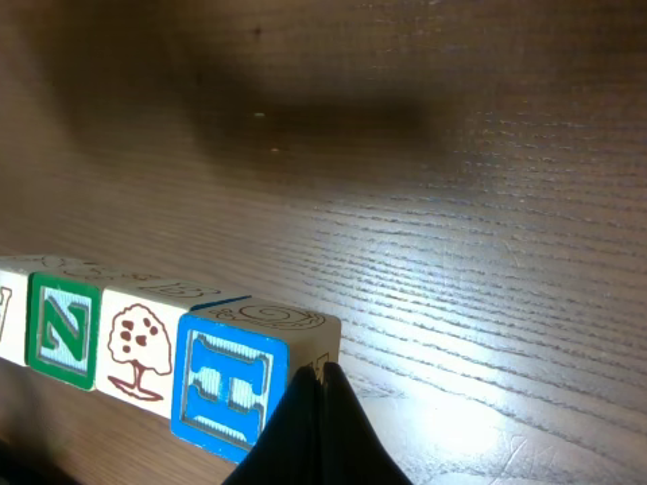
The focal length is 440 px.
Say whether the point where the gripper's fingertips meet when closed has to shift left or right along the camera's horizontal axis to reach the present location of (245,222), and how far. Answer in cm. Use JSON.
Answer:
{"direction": "left", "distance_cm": 3.5}

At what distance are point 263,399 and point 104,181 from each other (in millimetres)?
209

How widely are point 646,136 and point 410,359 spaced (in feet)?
0.404

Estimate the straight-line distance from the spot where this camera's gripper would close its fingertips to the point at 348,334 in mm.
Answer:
118

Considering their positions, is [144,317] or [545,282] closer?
[144,317]

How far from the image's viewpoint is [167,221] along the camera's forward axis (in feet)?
0.789

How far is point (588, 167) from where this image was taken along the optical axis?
0.152 meters

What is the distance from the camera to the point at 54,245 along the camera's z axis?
0.291 meters

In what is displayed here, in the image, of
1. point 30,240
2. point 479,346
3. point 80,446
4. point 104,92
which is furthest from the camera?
point 80,446

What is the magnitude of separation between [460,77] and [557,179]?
0.050m

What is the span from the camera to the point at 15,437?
0.397 m

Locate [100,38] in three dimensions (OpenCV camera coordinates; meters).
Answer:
(-0.118, -0.108, 0.225)

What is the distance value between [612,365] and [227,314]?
148 millimetres

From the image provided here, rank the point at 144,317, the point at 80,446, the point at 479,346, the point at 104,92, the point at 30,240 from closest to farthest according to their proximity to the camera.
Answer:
the point at 144,317 < the point at 479,346 < the point at 104,92 < the point at 30,240 < the point at 80,446

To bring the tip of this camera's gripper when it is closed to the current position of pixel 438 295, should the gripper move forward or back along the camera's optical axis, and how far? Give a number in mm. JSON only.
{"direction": "forward", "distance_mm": 93}

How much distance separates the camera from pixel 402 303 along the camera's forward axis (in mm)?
195

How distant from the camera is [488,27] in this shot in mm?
153

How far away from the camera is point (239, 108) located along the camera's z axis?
20.2cm

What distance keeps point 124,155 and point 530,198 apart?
0.675ft

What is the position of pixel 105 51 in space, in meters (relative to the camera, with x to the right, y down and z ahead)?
(-0.116, -0.101, 0.226)

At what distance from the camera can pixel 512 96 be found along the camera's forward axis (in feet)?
0.510

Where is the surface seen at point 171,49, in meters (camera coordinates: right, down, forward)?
(-0.074, -0.094, 0.209)

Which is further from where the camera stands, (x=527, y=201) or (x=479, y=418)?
(x=479, y=418)

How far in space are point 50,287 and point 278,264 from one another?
0.109 meters

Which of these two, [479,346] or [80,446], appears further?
[80,446]

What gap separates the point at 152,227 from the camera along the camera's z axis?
0.808 ft

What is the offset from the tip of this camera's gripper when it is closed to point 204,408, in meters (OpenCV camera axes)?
(-0.024, 0.004, 0.006)
